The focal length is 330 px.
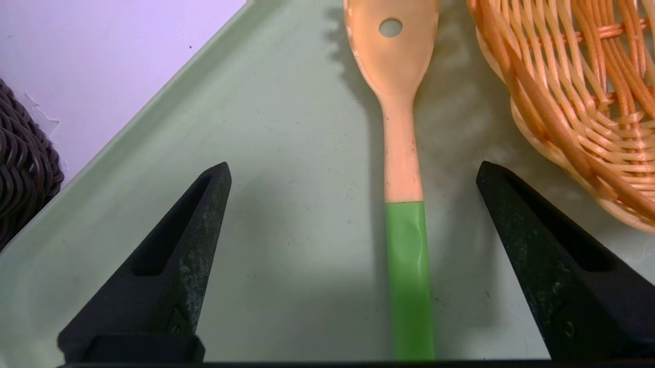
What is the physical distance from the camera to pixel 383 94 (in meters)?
0.123

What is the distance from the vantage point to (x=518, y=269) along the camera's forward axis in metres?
0.096

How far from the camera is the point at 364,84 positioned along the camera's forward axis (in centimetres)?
13.9

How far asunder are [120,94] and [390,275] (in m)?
0.159

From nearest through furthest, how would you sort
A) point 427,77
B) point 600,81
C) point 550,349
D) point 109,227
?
point 550,349 → point 600,81 → point 427,77 → point 109,227

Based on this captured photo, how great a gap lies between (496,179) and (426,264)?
37 millimetres

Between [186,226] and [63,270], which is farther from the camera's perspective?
[63,270]

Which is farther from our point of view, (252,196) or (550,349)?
(252,196)

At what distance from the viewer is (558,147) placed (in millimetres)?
90

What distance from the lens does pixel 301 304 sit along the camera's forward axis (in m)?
0.134

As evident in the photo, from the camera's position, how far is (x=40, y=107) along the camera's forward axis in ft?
0.583

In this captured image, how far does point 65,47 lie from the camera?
17.9 cm

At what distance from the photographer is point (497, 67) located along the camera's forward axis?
0.095m

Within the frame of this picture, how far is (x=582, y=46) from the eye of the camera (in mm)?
112

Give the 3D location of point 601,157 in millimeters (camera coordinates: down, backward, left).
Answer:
(-9, -106, -89)

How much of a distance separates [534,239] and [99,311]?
0.103 metres

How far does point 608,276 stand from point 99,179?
191mm

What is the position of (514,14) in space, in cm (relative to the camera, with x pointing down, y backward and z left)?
(-6.0, -11.4, -6.6)

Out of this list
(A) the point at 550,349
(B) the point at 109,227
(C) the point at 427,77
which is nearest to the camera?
(A) the point at 550,349

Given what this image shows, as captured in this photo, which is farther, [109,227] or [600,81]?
[109,227]

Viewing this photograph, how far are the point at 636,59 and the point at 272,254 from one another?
0.484 ft

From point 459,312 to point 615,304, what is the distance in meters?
0.062

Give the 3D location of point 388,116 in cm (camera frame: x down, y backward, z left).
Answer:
(-2.6, -12.2, -2.3)
